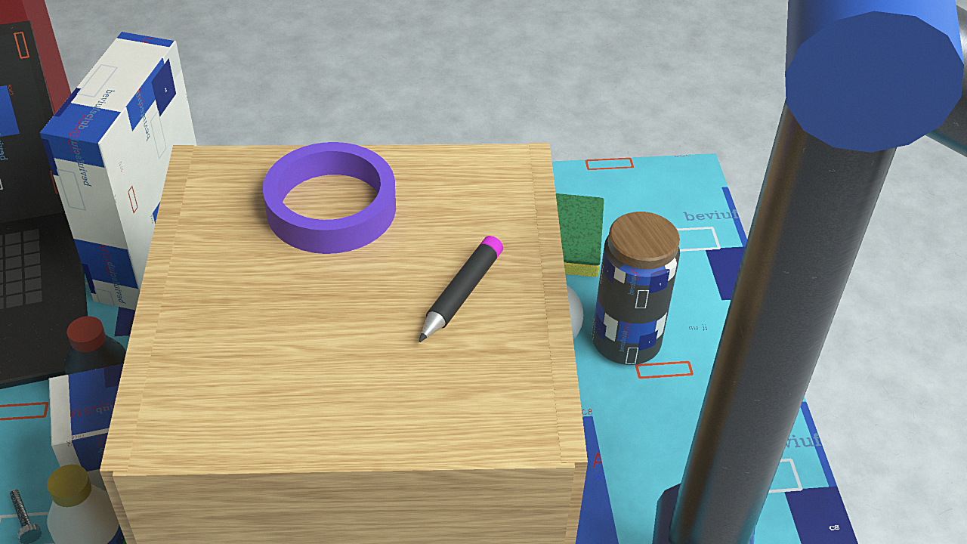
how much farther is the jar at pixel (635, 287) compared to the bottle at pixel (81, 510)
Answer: 20cm
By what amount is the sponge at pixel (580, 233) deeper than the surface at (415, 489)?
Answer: 54cm
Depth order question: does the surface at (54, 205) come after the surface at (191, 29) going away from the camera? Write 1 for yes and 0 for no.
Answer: 0
